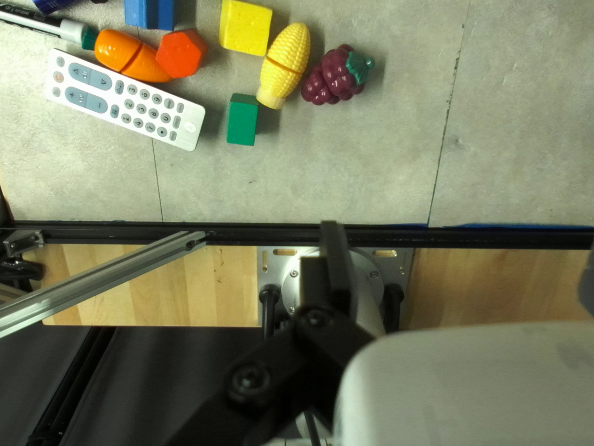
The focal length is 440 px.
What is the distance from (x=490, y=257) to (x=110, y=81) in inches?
18.35

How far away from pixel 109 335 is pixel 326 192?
89.3 centimetres

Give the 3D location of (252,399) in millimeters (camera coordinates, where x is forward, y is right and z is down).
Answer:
(92, -9, 37)

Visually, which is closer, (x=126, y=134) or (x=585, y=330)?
(x=585, y=330)

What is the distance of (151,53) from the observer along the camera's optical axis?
0.40m

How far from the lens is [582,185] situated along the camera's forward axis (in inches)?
19.63

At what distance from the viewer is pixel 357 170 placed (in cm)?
48.2

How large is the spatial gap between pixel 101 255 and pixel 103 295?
6.0 centimetres

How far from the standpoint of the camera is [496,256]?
54.4 centimetres

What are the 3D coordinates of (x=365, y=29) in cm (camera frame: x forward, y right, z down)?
(41.5, 6.4, -18.2)

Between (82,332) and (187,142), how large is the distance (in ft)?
2.96

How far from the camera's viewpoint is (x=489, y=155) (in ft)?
1.57

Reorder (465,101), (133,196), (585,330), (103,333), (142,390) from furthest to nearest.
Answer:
1. (103,333)
2. (142,390)
3. (133,196)
4. (465,101)
5. (585,330)

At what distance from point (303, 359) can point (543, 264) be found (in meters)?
0.54

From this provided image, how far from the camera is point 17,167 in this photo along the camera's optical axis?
468 mm

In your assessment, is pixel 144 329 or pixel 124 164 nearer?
pixel 124 164

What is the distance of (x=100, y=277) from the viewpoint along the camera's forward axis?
0.41 metres

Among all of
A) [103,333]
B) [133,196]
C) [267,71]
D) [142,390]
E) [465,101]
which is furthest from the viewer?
[103,333]

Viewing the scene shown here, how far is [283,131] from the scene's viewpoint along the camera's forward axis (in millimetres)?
460

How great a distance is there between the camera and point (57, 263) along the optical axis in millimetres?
528

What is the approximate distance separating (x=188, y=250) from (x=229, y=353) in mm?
696

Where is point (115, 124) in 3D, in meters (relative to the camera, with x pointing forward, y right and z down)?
(0.424, -0.177, -0.096)

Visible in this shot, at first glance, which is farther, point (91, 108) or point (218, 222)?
point (218, 222)
